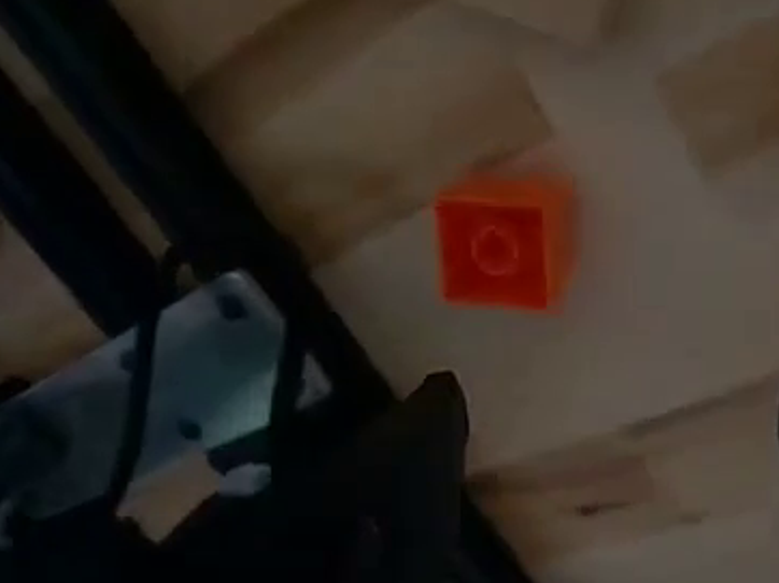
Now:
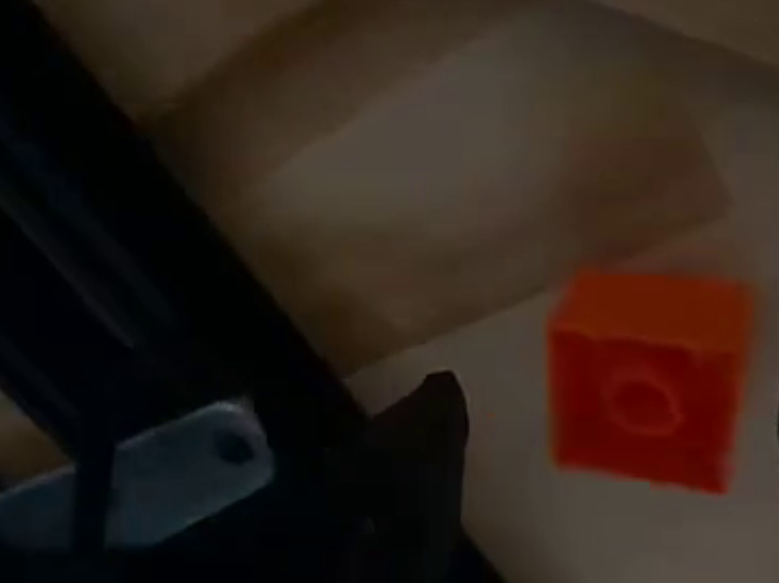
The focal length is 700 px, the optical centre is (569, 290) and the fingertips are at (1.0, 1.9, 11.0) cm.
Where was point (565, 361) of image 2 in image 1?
[447, 225]
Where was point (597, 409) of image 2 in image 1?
[468, 260]
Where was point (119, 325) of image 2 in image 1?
[160, 225]
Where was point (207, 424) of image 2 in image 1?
[217, 291]
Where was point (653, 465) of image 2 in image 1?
[504, 295]
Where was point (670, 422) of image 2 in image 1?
[514, 264]
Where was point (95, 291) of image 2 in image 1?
[146, 201]
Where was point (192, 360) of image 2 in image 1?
[209, 245]
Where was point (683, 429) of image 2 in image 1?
[521, 268]
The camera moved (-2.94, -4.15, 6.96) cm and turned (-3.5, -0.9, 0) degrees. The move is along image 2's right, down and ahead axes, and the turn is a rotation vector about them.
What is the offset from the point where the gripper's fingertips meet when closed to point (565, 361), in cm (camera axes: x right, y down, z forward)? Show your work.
In image 1: (447, 225)
Lens distortion: small
With the camera's turn undone = (447, 225) rotated by (3.5, 0.9, 0) degrees = (457, 182)
Parallax in y = 182 - 361 = -179 px
Pixels from centre = 182 - 290 = -108 px
Depth = (focal length · move down - pixels from centre · move ahead) / parallax = (700 · (-4.15) - (-108) · 6.96) / (-179) = (-2905 - (-751.68)) / (-179) = -2153.32 / (-179) = 12.0 cm
Right of the camera = (x - centre x) · depth / focal length = (565 - 569) · 12.0 / 700 = -0.1 cm
Down from the camera = (y - centre y) · depth / focal length = (361 - 290) · 12.0 / 700 = 1.2 cm
From the fingertips = (right, down, depth) - fingertips = (-0.1, 1.2, 12.0) - (1.0, 1.9, 11.0) = (-1.1, -0.7, 1.0) cm
Between the fingers? maybe
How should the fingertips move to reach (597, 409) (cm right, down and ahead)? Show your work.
In image 1: (468, 260)
Lens distortion: small
With the camera's turn undone = (468, 260) rotated by (3.5, 0.9, 0) degrees = (479, 217)
Parallax in y = 217 - 409 = -192 px
Pixels from centre = 217 - 290 = -73 px
Depth = (focal length · move down - pixels from centre · move ahead) / parallax = (700 · (-4.15) - (-73) · 6.96) / (-192) = (-2905 - (-508.08)) / (-192) = -2396.92 / (-192) = 12.5 cm
Right of the camera = (x - centre x) · depth / focal length = (597 - 569) · 12.5 / 700 = 0.5 cm
Down from the camera = (y - centre y) · depth / focal length = (409 - 290) · 12.5 / 700 = 2.1 cm
From the fingertips = (right, down, depth) - fingertips = (0.5, 2.1, 12.5) - (1.0, 1.9, 11.0) = (-0.5, 0.2, 1.5) cm
Between the fingers? maybe
